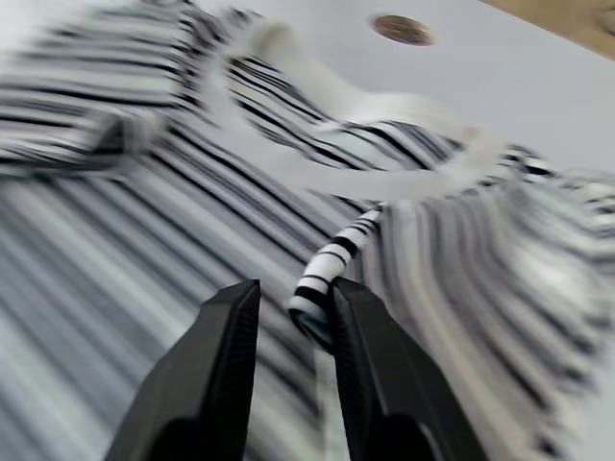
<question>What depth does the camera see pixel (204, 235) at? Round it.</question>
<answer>13 cm.</answer>
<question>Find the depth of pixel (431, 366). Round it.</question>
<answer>6 cm.</answer>
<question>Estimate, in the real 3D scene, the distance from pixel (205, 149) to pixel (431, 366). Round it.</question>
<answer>15 cm.</answer>
